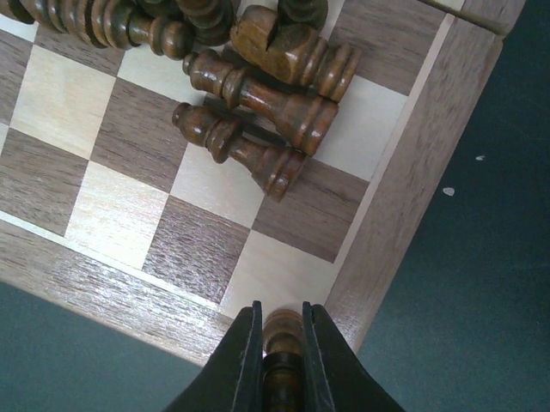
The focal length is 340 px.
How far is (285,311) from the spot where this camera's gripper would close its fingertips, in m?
0.023

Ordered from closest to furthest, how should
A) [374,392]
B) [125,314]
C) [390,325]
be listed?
[374,392], [125,314], [390,325]

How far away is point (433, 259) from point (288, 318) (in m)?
0.068

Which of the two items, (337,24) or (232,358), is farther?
(337,24)

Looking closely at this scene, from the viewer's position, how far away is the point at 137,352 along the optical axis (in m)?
0.150

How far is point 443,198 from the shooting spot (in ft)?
0.445

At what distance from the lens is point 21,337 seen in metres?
0.152

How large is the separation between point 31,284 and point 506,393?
0.653ft

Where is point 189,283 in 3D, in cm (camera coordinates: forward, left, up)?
(12.0, 2.9, -2.7)

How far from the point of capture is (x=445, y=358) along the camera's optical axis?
0.471 ft

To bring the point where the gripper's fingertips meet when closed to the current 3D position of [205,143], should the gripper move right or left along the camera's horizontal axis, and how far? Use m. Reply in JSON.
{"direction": "left", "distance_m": 0.023}

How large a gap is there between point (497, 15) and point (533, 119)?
49 millimetres

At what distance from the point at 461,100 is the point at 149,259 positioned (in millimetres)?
117

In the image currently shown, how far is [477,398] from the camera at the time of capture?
0.145 meters

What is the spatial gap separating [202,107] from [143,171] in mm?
32

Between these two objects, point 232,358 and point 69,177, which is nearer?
point 232,358

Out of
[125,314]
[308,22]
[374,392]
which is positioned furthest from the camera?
[125,314]

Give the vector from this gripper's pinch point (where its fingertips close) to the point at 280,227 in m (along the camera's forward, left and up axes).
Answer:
(0.020, 0.000, 0.026)

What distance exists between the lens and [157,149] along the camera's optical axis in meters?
0.114

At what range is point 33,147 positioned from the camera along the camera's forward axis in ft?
0.383

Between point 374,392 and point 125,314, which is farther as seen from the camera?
point 125,314

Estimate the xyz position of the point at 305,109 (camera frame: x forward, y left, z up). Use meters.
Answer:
(0.095, -0.010, 0.028)

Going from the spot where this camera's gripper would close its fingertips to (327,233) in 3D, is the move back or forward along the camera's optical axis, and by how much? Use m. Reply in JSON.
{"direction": "forward", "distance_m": 0.019}

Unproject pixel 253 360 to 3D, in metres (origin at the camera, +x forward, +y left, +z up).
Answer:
(0.067, 0.003, -0.030)

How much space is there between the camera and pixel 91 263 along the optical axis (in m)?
0.121

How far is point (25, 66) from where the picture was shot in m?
0.113

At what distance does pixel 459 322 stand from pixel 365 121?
9.7 cm
